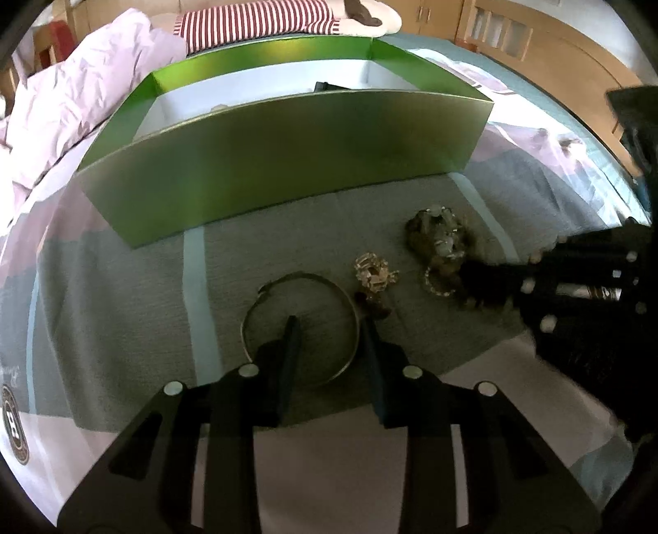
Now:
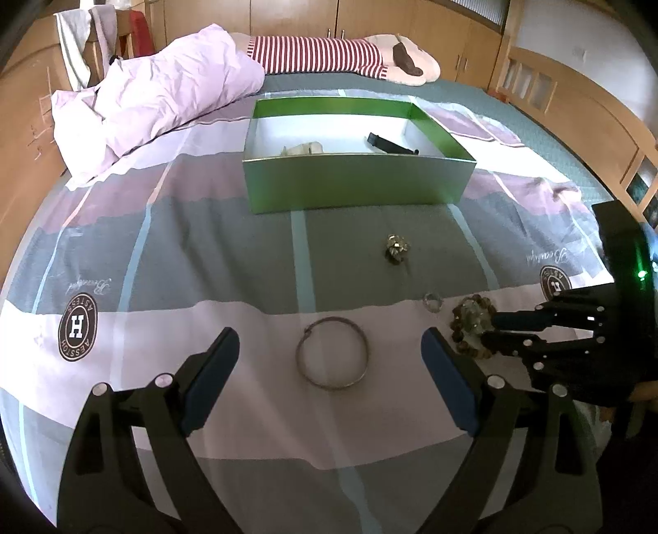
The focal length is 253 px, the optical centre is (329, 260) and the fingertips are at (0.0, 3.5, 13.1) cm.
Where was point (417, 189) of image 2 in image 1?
[395, 151]
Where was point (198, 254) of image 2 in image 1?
[70, 337]
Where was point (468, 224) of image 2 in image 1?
[486, 205]
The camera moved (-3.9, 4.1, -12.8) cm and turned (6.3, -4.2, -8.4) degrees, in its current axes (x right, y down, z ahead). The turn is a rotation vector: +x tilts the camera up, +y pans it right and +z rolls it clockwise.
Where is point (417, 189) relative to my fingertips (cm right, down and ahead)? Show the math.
Match in image 1: (395, 151)
Lens distortion: too large to triangulate
Depth ~ 28.1 cm
Right of the camera ~ 10.5 cm
Down from the camera ~ -8.5 cm
From the fingertips = (right, down, depth) - fingertips = (10.5, -8.5, 28.1) - (0.0, 3.5, 13.1) = (10.5, -12.0, 15.0) cm
Would closing now pinch that exact spot? no
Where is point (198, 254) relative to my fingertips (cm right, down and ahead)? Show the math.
Match in image 1: (70, 337)
Lens distortion: too large to triangulate
Depth ~ 23.4 cm
Right of the camera ~ -13.3 cm
Down from the camera ~ -0.6 cm
From the fingertips = (right, down, depth) - fingertips = (-13.3, -0.6, 23.4) - (0.0, 3.5, 13.1) = (-13.3, -4.1, 10.3) cm
Would closing now pinch that exact spot? no
